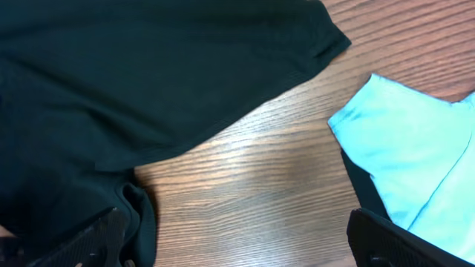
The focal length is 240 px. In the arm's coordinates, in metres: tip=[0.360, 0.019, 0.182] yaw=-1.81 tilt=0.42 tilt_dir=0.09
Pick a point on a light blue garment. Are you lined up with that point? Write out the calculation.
Light blue garment: pixel (403, 130)
Spot straight below the gripper: (259, 157)
Gap right in the image ≈ 0.150 m
Gap up in the image ≈ 0.035 m
Image right, in the arm's axes = (cos(yaw), sin(yaw)) = (cos(-1.81), sin(-1.81)) = (-0.237, -0.972)
Image up, in the arm's axes = (-sin(yaw), cos(yaw)) = (0.972, -0.237)
Move = gap right * image right + gap up * image up = 0.150 * (-0.237, -0.972) + 0.035 * (0.972, -0.237) = (-0.002, -0.154) m
Target = tip + move = (0.360, 0.019) + (-0.002, -0.154) = (0.358, -0.135) m
Distance to move = sqrt((-0.002)^2 + (-0.154)^2) = 0.154 m
Lined up (within 0.02 m)? 0.154 >= 0.02, so no
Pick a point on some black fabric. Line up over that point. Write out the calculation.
Black fabric: pixel (369, 200)
Spot straight below the gripper: (259, 157)
Gap right in the image ≈ 0.123 m
Gap up in the image ≈ -0.043 m
Image right, in the arm's axes = (cos(yaw), sin(yaw)) = (cos(-1.81), sin(-1.81)) = (-0.237, -0.972)
Image up, in the arm's axes = (-sin(yaw), cos(yaw)) = (0.972, -0.237)
Move = gap right * image right + gap up * image up = 0.123 * (-0.237, -0.972) + (-0.043) * (0.972, -0.237) = (-0.071, -0.109) m
Target = tip + move = (0.360, 0.019) + (-0.071, -0.109) = (0.289, -0.090) m
Distance to move = sqrt((-0.071)^2 + (-0.109)^2) = 0.130 m
Lined up before the move (within 0.02 m)? 0.130 >= 0.02, so no
